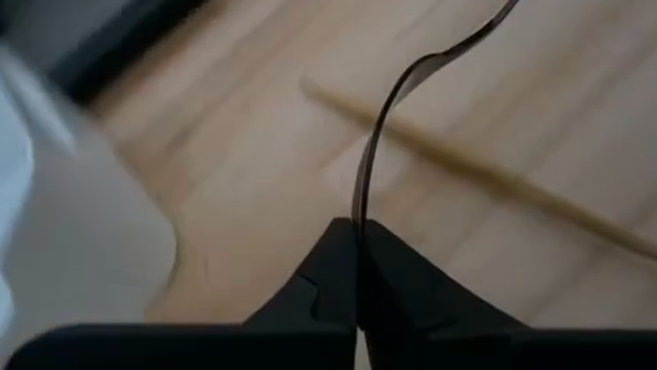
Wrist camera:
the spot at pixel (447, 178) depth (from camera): 17cm
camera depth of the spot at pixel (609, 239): 14cm
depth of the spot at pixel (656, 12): 17cm
